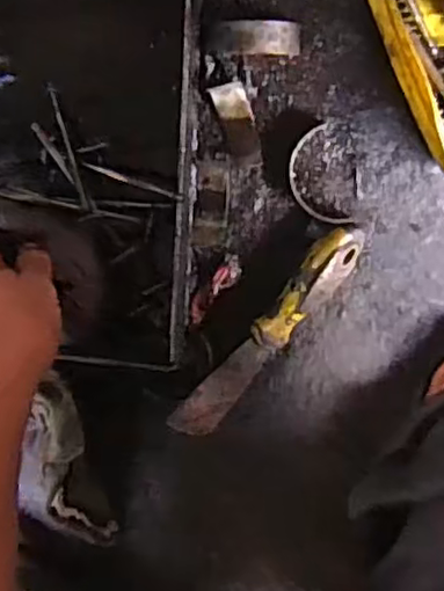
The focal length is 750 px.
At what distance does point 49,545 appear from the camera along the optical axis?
24.70 inches

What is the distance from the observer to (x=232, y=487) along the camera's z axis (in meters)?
0.616

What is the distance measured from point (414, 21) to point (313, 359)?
0.256 meters

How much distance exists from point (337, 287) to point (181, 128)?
17.3 cm

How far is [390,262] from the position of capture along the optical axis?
557 mm

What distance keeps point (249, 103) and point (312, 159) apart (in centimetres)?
6.2

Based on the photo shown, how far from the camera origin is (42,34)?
0.580 metres

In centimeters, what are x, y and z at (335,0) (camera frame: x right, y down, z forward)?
(8.1, -21.1, 51.6)

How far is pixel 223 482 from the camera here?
0.616 metres

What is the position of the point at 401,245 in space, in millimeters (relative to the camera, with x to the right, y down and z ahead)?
(133, -38, 552)

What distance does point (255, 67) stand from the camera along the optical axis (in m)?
0.532

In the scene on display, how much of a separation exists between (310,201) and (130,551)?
1.056ft

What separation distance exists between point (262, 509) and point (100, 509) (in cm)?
12.8

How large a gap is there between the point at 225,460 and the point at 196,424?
0.141 feet

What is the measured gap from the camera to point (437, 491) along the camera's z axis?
260 millimetres

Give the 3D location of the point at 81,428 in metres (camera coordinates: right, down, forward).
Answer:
(-0.104, 0.096, 0.563)

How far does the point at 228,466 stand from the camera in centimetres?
60.9

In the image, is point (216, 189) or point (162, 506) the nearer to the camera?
point (216, 189)

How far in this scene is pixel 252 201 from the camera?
554 mm
